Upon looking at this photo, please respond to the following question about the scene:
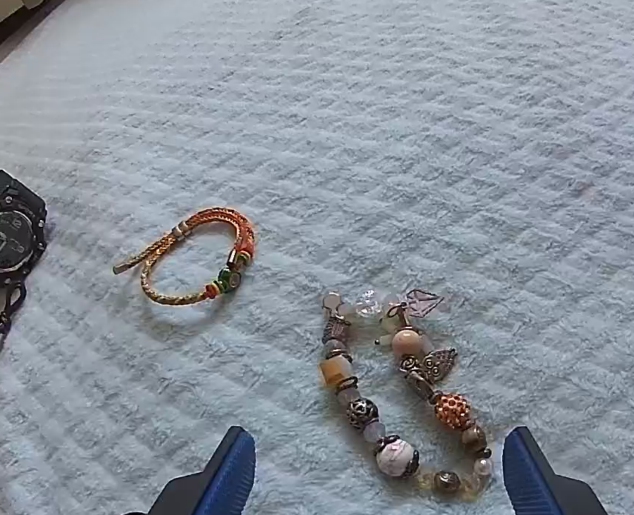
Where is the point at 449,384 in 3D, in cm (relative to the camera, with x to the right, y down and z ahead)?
(4.3, 4.1, 14.1)

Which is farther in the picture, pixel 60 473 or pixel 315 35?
pixel 315 35

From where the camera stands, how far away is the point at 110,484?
0.148 m

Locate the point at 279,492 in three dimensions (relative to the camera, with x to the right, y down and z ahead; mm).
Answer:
(-14, 74, 132)

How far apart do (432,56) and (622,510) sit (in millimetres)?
258

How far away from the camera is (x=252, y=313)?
17.5 centimetres

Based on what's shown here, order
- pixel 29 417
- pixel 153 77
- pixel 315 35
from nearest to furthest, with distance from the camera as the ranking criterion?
pixel 29 417 < pixel 315 35 < pixel 153 77

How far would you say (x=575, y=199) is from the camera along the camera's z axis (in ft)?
0.568

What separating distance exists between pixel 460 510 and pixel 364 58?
257 millimetres

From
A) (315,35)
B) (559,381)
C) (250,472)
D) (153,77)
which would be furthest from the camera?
(153,77)

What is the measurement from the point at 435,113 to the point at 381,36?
0.337 feet

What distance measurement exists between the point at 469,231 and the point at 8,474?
0.780 ft

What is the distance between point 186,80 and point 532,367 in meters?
0.299

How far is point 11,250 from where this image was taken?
0.779 feet

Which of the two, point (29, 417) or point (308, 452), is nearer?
point (308, 452)

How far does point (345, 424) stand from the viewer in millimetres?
141

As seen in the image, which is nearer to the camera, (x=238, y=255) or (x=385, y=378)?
(x=385, y=378)

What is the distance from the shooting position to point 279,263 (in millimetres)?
187

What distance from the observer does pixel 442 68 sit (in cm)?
24.7

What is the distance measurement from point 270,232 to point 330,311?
0.051m

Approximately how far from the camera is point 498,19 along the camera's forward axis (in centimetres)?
27.8

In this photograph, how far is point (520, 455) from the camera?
0.305 feet

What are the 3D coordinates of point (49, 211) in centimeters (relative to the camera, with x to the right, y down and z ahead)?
(-17.9, -3.7, 26.7)
